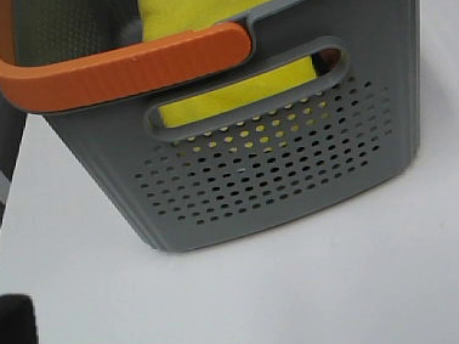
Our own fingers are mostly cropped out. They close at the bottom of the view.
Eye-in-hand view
Q: I need the distance between the fingertips and the yellow towel seen at 216,5.
A: Around 444 mm
Q: how much the gripper must go left-right, up-down and front-back for touching the orange handle seen at 124,67?
A: Left by 72 mm, then up by 20 mm, then forward by 188 mm
